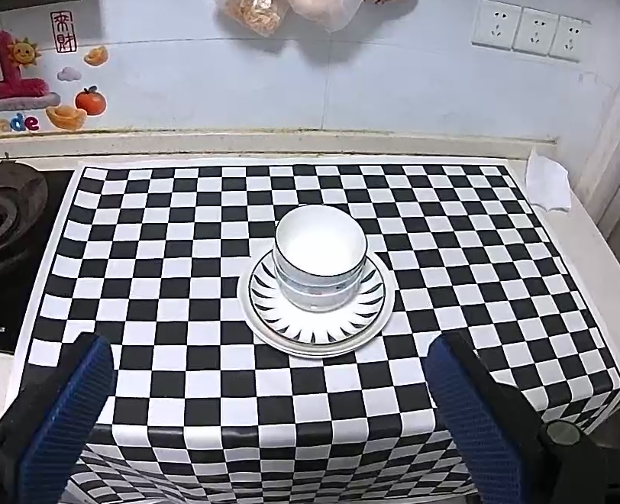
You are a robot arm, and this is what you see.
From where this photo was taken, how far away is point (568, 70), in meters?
0.754
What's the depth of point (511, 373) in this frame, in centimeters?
55.4
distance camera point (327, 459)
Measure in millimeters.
517
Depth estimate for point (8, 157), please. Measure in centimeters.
73.6
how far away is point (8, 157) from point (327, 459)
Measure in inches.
30.1
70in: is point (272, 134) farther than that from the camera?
nope
